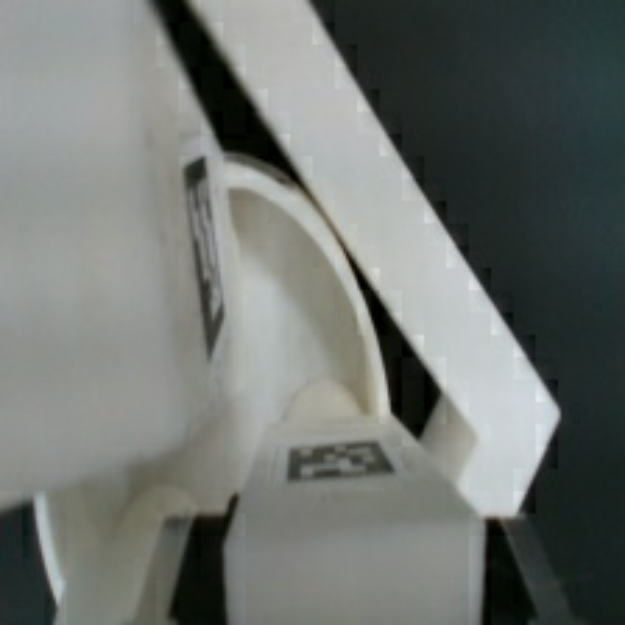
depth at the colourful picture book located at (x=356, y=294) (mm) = Not in this picture.
